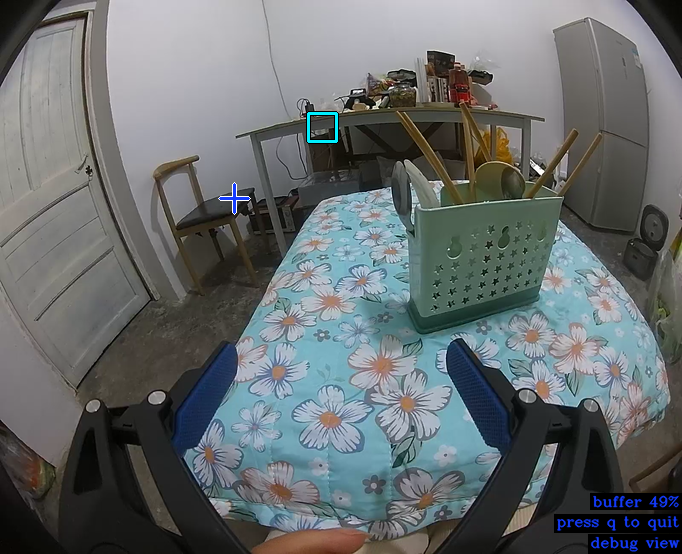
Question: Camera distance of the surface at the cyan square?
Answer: Roughly 89.3cm.

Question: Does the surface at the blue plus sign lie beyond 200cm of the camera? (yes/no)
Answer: No.

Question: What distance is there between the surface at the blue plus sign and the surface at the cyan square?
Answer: 61.2cm or so.

